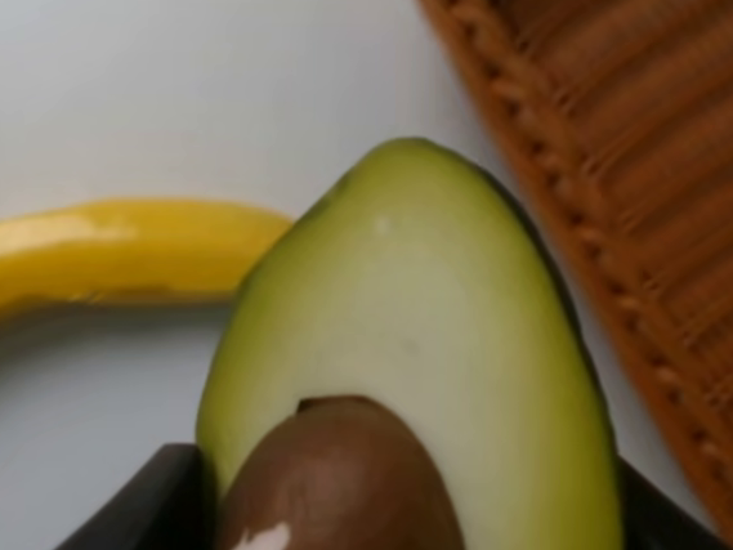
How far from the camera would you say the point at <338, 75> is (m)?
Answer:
0.273 meters
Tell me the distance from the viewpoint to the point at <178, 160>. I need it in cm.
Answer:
26.9 centimeters
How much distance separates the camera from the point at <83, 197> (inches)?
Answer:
10.4 inches
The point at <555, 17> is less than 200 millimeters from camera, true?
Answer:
No
